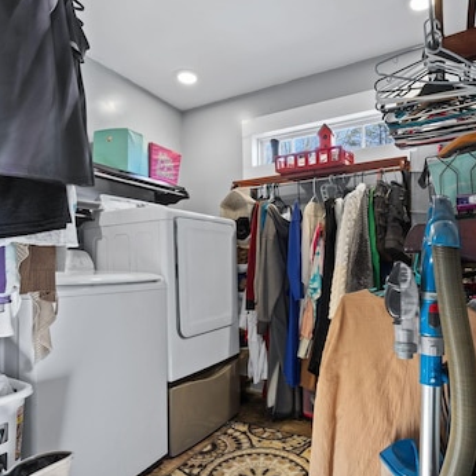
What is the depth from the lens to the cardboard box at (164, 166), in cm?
258.6
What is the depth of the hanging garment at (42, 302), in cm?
105.1
